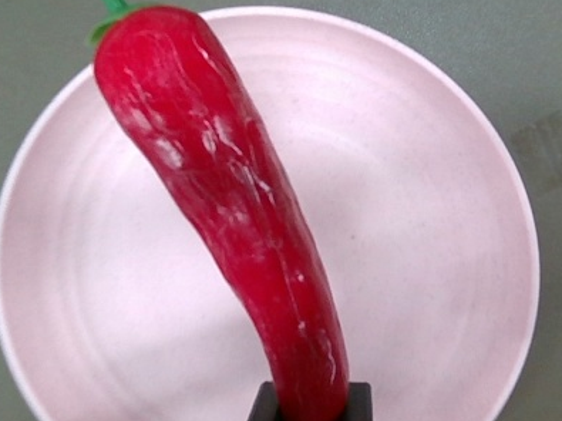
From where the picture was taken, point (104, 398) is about 22.7 centimeters away.
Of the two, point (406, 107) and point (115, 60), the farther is point (406, 107).
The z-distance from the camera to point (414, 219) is 21.0 centimeters.
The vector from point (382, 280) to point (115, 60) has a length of 14.2 centimeters.
